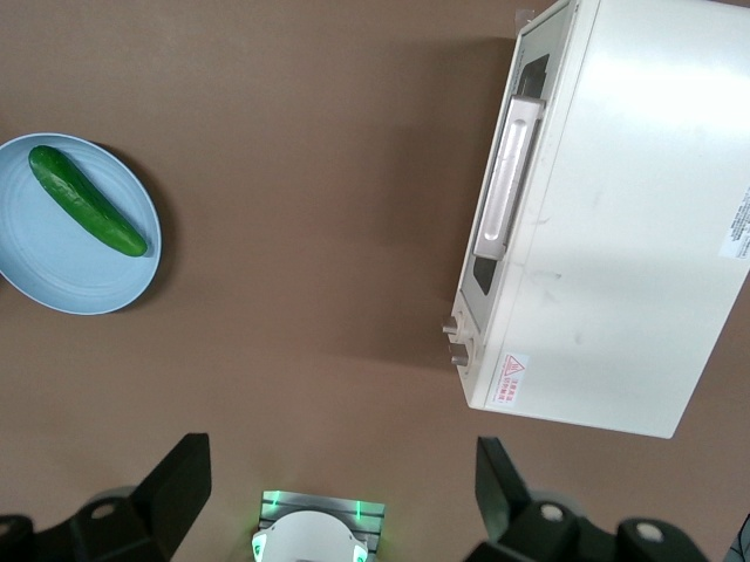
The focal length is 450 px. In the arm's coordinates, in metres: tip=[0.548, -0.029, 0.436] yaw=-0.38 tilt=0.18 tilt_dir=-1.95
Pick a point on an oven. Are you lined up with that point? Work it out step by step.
Oven: pixel (609, 235)
Spot straight below the gripper: (373, 220)
Error right in the picture: about 0.196 m
Error up in the picture: about 0.020 m (measured parallel to the ground, though from here the point appears below the landing spot)
Picture right, in the arm's axes = (cos(yaw), sin(yaw)) = (cos(-0.38), sin(-0.38)) = (0.929, -0.371)
Picture up, in the arm's axes = (-sin(yaw), cos(yaw)) = (0.371, 0.929)
Move = error right * picture right + error up * picture up = 0.196 * (0.929, -0.371) + 0.020 * (0.371, 0.929) = (0.190, -0.054) m
New position = tip + move = (0.548, -0.029) + (0.190, -0.054) = (0.738, -0.083) m
Distance to move = sqrt(0.190^2 + (-0.054)^2) = 0.198 m
Lined up (within 0.02 m)? 0.198 >= 0.02, so no
